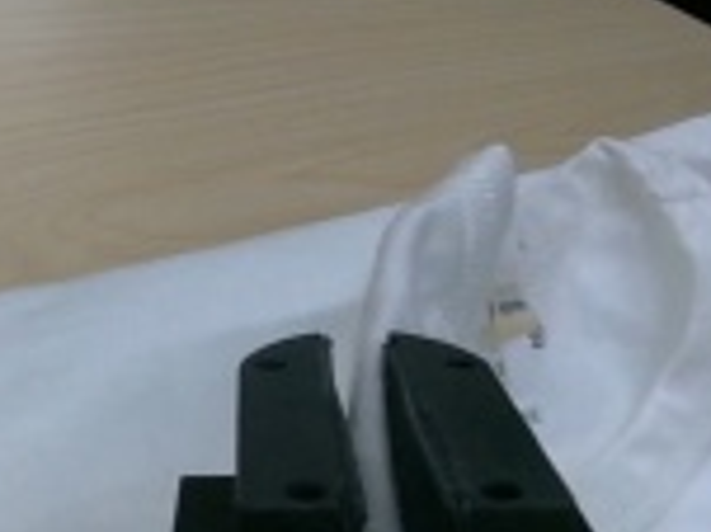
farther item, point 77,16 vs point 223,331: point 77,16
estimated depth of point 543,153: 39.0 cm
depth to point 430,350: 10.4 cm
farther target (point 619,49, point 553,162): point 619,49
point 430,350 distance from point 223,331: 13.5 cm
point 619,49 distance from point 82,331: 38.5 cm
